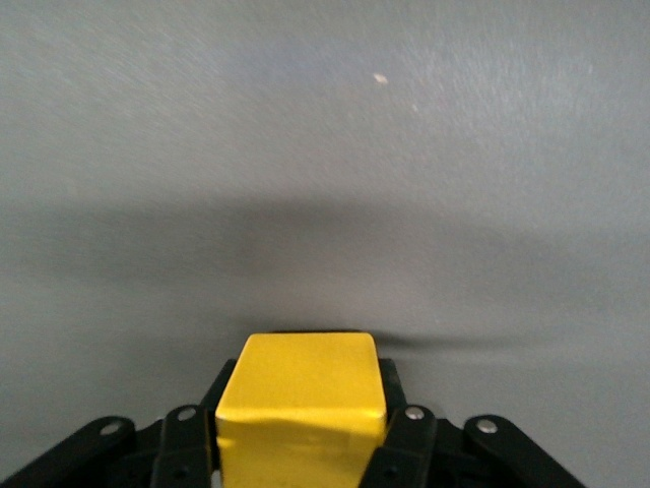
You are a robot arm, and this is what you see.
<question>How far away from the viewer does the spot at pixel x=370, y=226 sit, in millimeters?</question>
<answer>Its depth is about 157 mm.</answer>
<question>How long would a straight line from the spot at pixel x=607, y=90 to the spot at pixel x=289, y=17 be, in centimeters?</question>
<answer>The distance is about 12.1 cm.</answer>
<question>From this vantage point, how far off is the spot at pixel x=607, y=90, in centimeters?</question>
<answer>The spot at pixel x=607, y=90 sits about 14.5 cm away.</answer>
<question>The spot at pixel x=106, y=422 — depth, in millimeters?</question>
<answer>It's 108 mm away.</answer>
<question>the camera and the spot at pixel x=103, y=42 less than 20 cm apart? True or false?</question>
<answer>true</answer>
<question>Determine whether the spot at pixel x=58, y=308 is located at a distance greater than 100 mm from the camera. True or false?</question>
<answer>true</answer>
